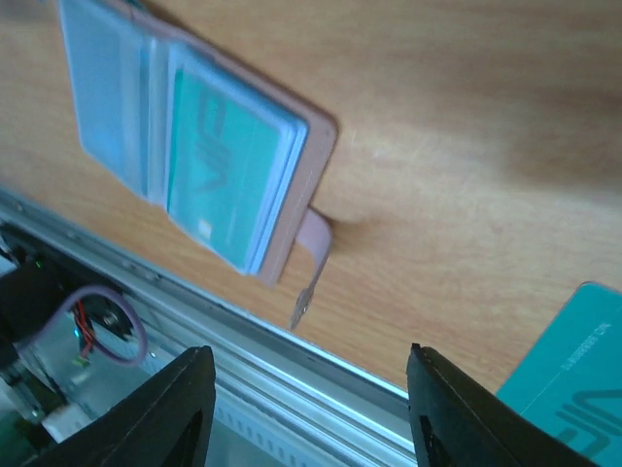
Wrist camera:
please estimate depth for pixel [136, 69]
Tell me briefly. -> Close to 17 centimeters.
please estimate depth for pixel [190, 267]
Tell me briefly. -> Close to 25 centimeters.
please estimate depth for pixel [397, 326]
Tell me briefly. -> Close to 18 centimeters.
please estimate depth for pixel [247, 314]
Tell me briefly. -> Close to 26 centimeters.
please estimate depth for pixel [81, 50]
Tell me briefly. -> Close to 18 centimeters.
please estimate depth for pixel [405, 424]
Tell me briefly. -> Close to 22 centimeters.
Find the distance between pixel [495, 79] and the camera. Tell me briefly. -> It's about 11 centimeters away.
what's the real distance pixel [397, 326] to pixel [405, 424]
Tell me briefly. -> Somewhere around 8 centimeters.
